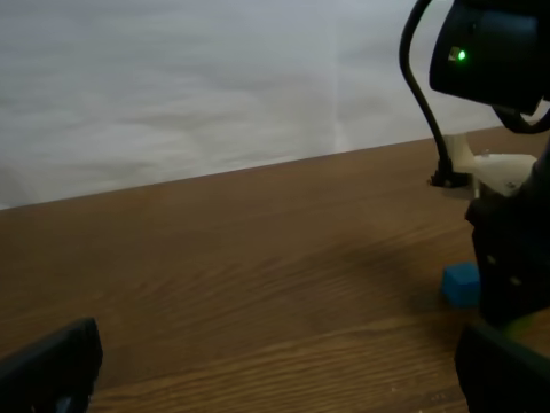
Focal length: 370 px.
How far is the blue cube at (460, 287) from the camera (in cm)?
32.9
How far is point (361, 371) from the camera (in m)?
0.28
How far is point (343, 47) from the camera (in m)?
0.59
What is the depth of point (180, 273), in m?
0.41
